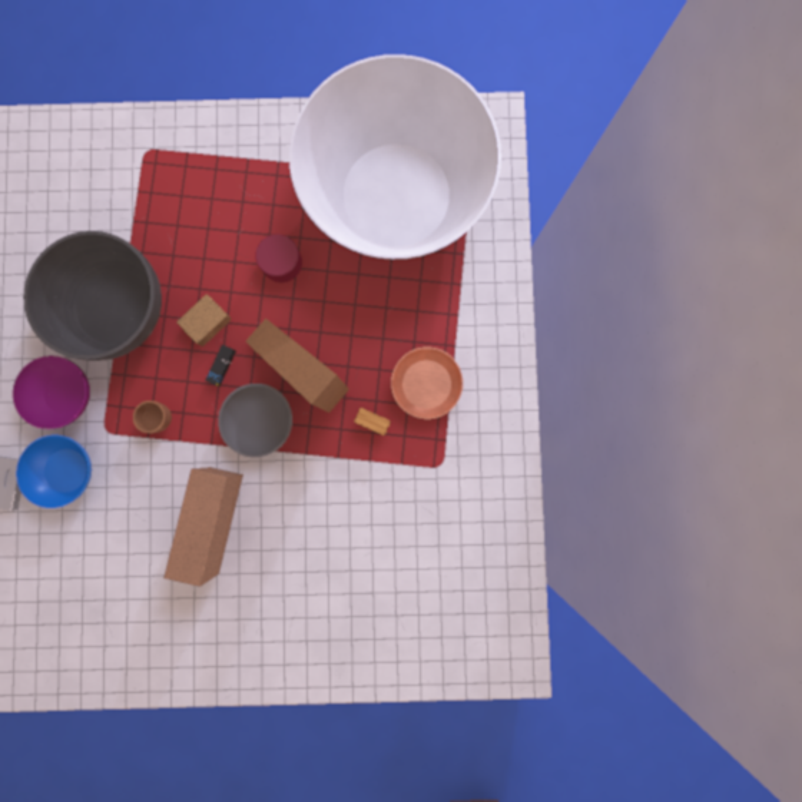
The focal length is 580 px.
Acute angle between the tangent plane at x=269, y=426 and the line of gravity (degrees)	88
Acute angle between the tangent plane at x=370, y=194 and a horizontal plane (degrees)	0
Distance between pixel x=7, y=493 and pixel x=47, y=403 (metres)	0.128
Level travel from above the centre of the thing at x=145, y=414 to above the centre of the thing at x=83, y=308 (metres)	0.166
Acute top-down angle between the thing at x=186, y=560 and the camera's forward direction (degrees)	15
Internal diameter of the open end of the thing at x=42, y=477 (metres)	0.093
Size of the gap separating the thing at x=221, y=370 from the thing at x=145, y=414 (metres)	0.063
